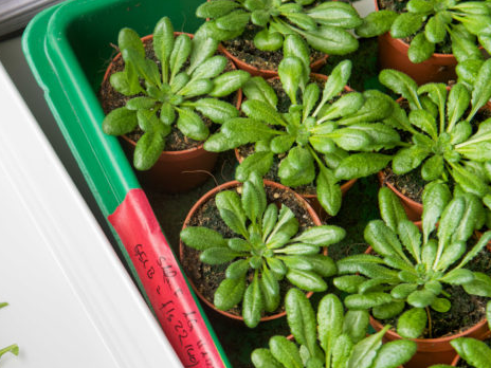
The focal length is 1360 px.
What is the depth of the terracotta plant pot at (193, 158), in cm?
57.9
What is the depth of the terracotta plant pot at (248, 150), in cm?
56.1
